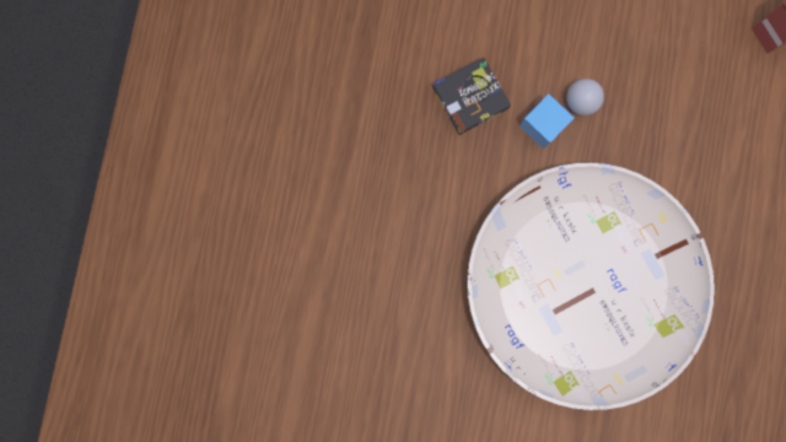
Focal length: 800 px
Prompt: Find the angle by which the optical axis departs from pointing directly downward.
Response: 6°

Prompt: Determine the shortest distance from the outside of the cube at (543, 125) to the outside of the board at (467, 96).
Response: 22 mm

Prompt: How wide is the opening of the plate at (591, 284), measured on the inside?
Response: 253 mm

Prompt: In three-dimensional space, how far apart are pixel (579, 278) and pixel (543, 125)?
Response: 171 mm

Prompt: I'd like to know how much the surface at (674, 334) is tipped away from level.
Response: 34°

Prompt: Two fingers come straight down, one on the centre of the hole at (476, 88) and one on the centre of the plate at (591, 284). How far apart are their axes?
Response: 246 mm

